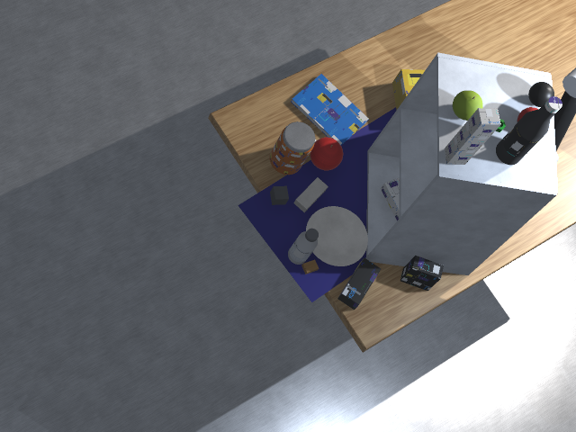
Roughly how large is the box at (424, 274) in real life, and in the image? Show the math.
Actual size ~ 9.1 cm
Edge pixels: (404, 267), (439, 279)
Apparent size = sqrt((439 - 404)**2 + (279 - 267)**2) = 37 px
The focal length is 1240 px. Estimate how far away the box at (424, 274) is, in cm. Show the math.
Depth = focal length * actual size / apparent size = 1240 * 9.1 / 37 = 305.0 cm
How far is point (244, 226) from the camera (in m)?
3.885
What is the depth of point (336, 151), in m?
3.098
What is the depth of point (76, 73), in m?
3.946
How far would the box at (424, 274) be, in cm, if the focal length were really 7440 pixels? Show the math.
Depth = focal length * actual size / apparent size = 7440 * 9.1 / 37 = 1829.8 cm
